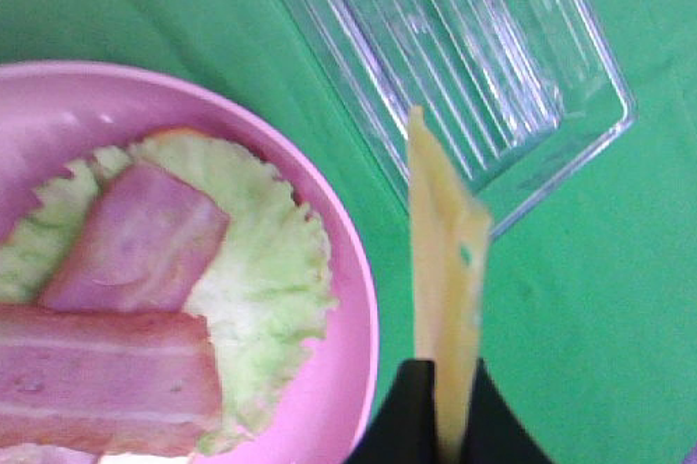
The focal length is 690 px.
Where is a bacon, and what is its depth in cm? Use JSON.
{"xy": [101, 382], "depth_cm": 22.8}
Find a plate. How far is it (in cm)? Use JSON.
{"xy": [55, 109], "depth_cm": 24.2}
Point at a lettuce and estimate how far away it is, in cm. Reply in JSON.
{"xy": [263, 298], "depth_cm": 26.7}
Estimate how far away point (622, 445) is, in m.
0.412
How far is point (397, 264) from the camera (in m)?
0.331
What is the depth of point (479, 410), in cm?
9.7
